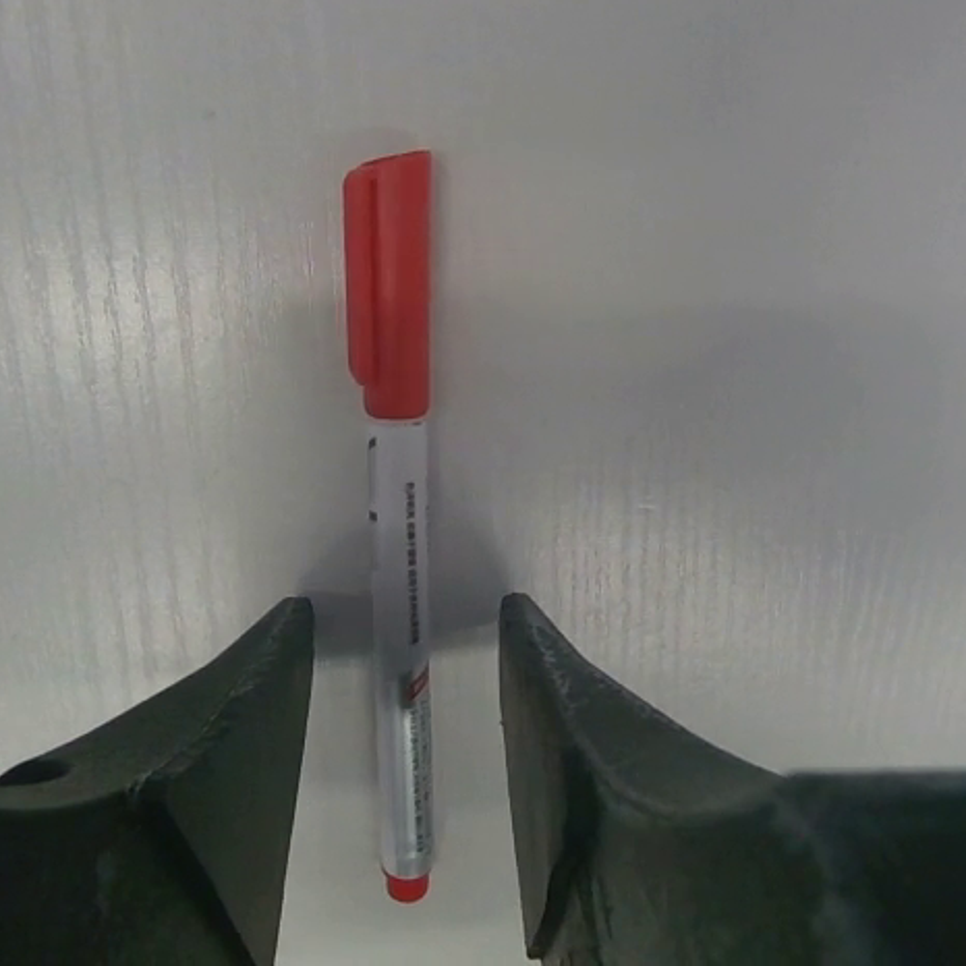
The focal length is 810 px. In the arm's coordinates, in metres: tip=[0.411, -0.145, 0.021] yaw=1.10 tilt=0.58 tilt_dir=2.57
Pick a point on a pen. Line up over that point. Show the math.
Pen: at (399, 573)
Where the gripper would land: (405, 611)
Offset right in the picture ≈ -0.001 m
Offset up in the picture ≈ 0.008 m
Picture right, in the arm's axes = (cos(yaw), sin(yaw)) = (cos(1.10), sin(1.10)) = (0.454, 0.891)
Picture up, in the arm's axes = (-sin(yaw), cos(yaw)) = (-0.891, 0.454)
Move = offset right × picture right + offset up × picture up = -0.001 × (0.454, 0.891) + 0.008 × (-0.891, 0.454) = (-0.008, 0.003) m
Goal = tip + move = (0.411, -0.145) + (-0.008, 0.003) = (0.403, -0.142) m
Length of the move = √((-0.008)² + 0.003²) = 0.009 m
Lined up before the move (within 0.02 m)? 0.009 < 0.02, so yes
